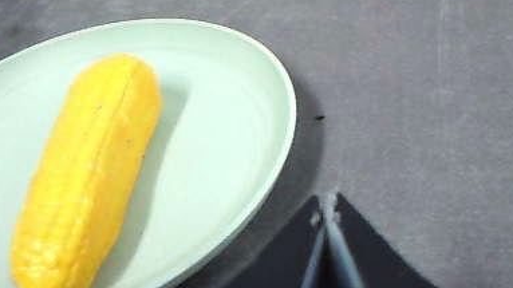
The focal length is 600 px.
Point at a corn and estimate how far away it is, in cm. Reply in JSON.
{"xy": [70, 221], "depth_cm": 23.3}
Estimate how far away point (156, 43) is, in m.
0.356
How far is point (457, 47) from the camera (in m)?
0.348
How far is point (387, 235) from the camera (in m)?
0.255
